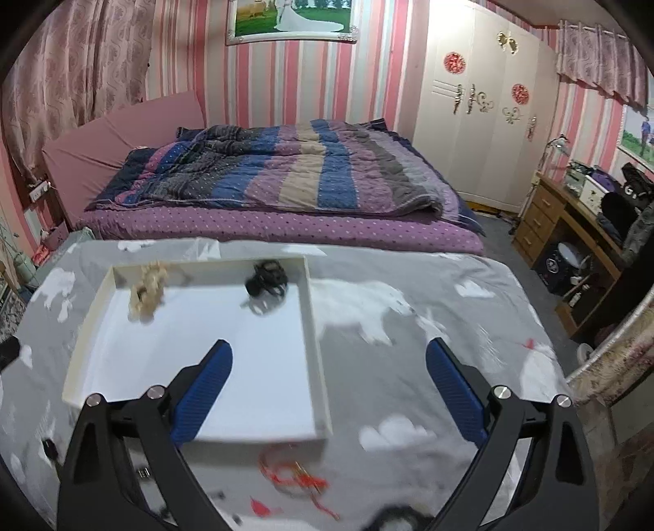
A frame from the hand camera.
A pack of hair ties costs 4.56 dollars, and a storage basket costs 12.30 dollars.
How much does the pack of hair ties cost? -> The pack of hair ties costs 4.56 dollars.
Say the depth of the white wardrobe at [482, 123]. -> 1.71 meters
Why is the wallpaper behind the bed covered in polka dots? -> It isn't; the wallpaper is striped.
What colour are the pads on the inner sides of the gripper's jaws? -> Dark blue
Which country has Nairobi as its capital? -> Kenya
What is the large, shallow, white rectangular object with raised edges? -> It is a tray or shallow box lid.
